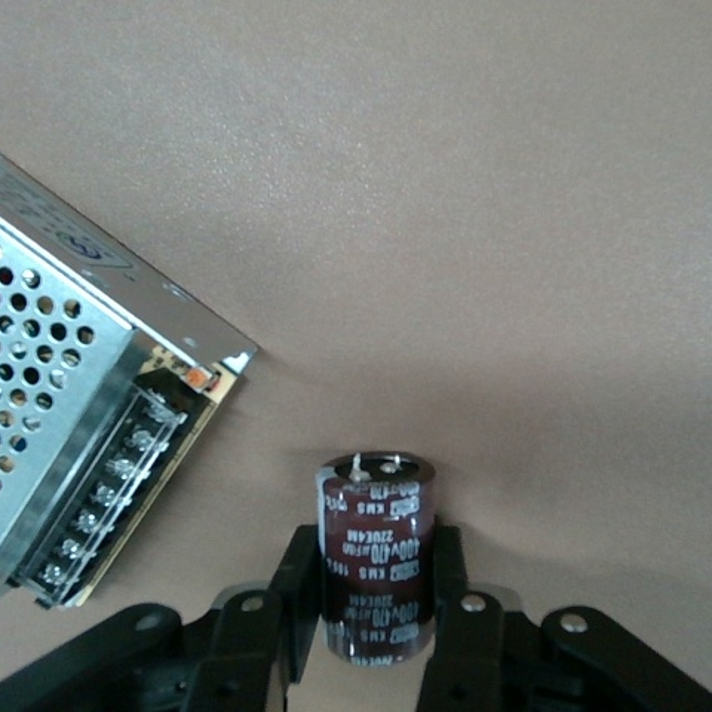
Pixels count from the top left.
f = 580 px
The overall length of the electrolytic capacitor works out to 0.052 m.
To grasp the electrolytic capacitor, the gripper must open about 0.027 m.
The perforated power supply sits 0.131 m from the camera.
The camera's distance to the electrolytic capacitor comes out to 0.136 m.
Going straight from the perforated power supply located at x=22, y=444 to the electrolytic capacitor located at x=376, y=512 covers 0.083 m.
